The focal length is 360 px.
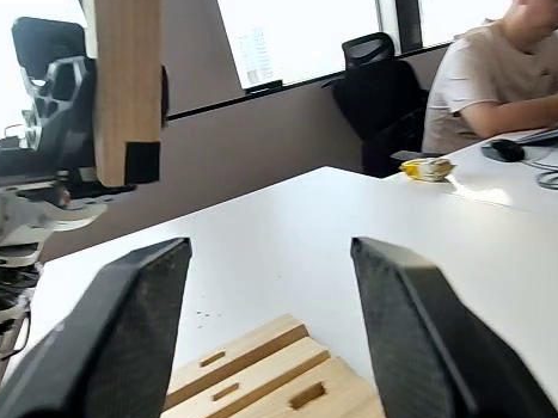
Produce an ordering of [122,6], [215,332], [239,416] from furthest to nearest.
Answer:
1. [215,332]
2. [239,416]
3. [122,6]

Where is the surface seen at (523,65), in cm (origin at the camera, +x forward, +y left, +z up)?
(106.6, -71.2, 41.8)

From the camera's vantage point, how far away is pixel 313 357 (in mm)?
352

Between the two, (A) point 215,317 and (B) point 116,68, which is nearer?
(B) point 116,68

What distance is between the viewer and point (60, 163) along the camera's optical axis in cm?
21.6

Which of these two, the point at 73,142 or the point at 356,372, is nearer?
the point at 73,142

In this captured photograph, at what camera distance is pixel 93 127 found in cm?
20.8

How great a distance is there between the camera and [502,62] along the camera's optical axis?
3.469ft

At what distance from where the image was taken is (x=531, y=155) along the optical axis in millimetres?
773

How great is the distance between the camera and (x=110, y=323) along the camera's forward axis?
0.061 metres

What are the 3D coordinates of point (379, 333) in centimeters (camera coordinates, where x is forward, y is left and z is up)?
(8.3, -2.3, -2.9)

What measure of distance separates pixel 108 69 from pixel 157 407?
0.176 metres

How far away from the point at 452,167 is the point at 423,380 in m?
0.784

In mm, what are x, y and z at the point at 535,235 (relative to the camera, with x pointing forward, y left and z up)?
(496, -355, -37)

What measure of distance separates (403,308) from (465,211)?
24.15 inches

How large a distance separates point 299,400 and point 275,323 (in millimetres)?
120

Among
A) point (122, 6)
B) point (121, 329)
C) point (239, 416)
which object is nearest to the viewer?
point (121, 329)

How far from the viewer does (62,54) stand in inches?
10.02

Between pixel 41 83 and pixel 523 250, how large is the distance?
54.8 cm

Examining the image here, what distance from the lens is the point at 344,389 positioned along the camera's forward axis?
1.000 feet

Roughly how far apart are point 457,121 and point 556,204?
2.222 feet

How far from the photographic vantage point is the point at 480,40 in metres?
1.069

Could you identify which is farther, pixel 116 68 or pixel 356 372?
pixel 356 372
